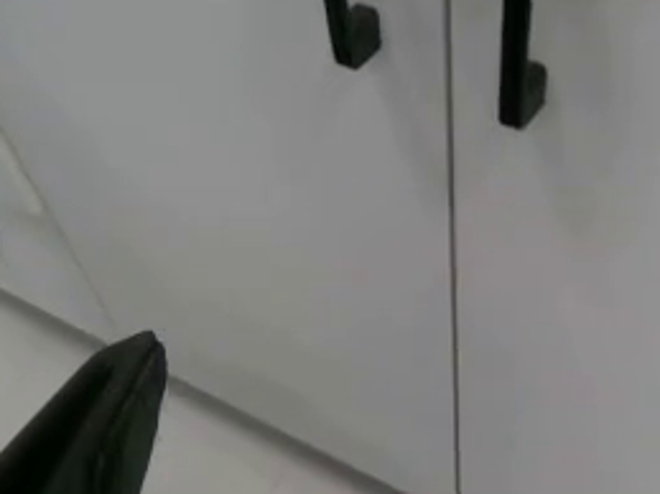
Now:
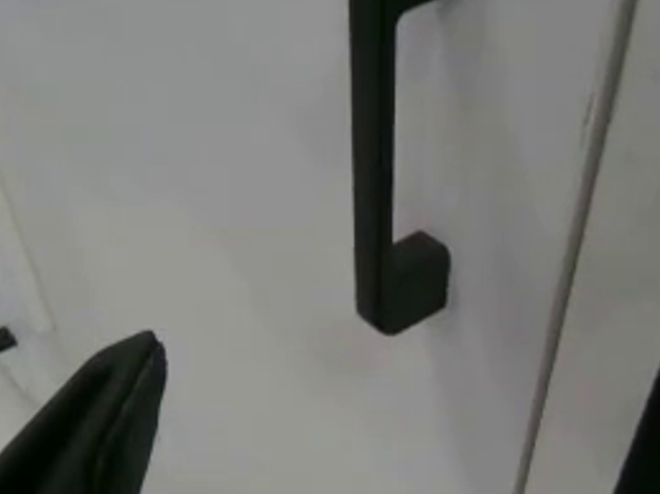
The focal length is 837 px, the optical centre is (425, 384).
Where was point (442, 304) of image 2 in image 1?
[379, 45]
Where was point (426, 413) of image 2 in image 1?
[383, 124]
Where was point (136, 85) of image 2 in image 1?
out of view
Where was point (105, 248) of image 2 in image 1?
[101, 108]
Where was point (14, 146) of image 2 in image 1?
out of view
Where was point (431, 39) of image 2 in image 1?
out of view
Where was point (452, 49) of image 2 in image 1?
out of view
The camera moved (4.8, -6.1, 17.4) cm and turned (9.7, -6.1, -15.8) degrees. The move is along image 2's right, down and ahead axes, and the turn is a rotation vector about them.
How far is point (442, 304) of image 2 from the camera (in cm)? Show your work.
In image 1: (379, 45)
Lens distortion: small
With the camera's turn undone = (379, 45) rotated by (-9.7, 6.1, 15.8) degrees = (538, 210)
Parallax in x = 538 − 442 = 96 px
Pixels from centre = 538 − 425 = 113 px
Depth = (focal length × move right − pixels from centre × move ahead) ÷ parallax = (837 × 4.8 − 113 × 17.4) ÷ 96 = (4017.6 − 1966.2) ÷ 96 = 2051.4 ÷ 96 = 21.4 cm
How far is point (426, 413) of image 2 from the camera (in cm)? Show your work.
In image 1: (383, 124)
Lens distortion: small
With the camera's turn undone = (383, 124) rotated by (-9.7, 6.1, 15.8) degrees = (522, 281)
Parallax in y = 281 − 413 = -132 px
Pixels from centre = 281 − 384 = -103 px
Depth = (focal length × move down − pixels from centre × move ahead) ÷ parallax = (837 × (-6.1) − (-103) × 17.4) ÷ (-132) = (-5105.7 − (-1792.2)) ÷ (-132) = -3313.5 ÷ (-132) = 25.1 cm
